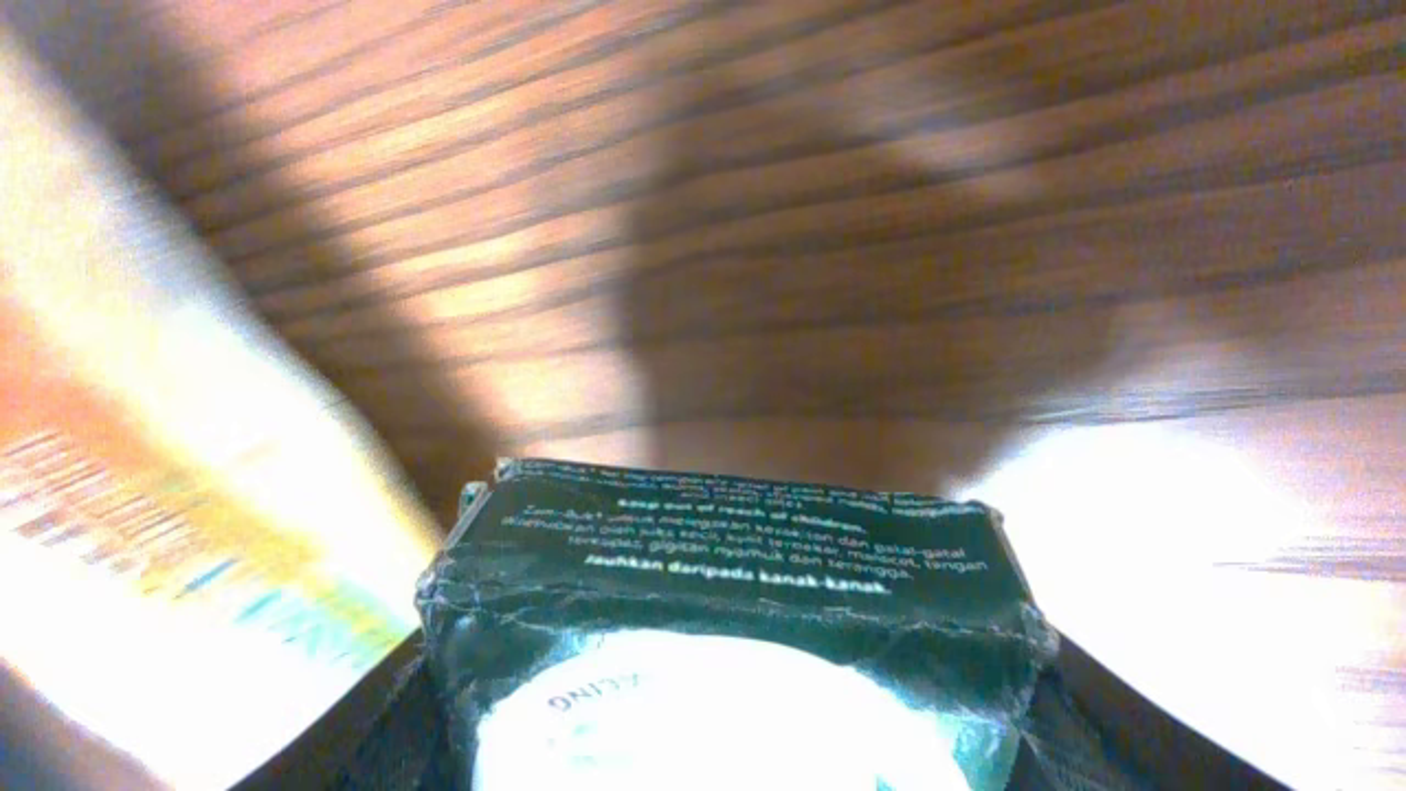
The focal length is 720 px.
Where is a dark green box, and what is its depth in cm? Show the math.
Location: (737, 594)
Endpoints: (425, 626), (1049, 626)
Size in the image = 1049 - 425 = 624 px
Physical size ≈ 5.8 cm
Depth = focal length × physical size / size in the image = 720 × 5.8 / 624 = 6.7 cm
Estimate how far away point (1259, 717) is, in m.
0.106
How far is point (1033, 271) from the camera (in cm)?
8.7
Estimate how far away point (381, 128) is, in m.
0.111
